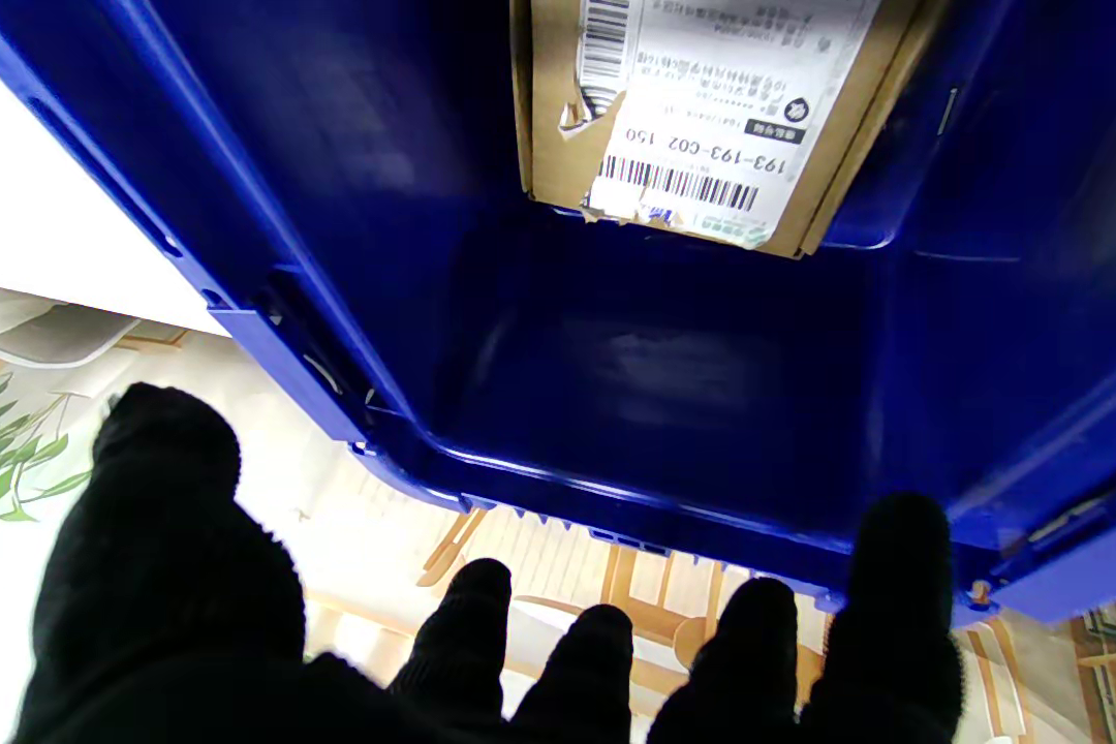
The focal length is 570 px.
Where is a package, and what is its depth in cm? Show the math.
Position in the image: (696, 115)
Endpoints: (517, 129), (879, 129)
Span in pixels = 879 − 517 = 362 px
Actual span ≈ 11.3 cm
Distance = focal length × actual span ÷ span in pixels = 570 × 11.3 ÷ 362 = 17.8 cm
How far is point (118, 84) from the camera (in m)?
0.094
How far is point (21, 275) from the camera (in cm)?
55.1
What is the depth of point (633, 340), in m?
0.225
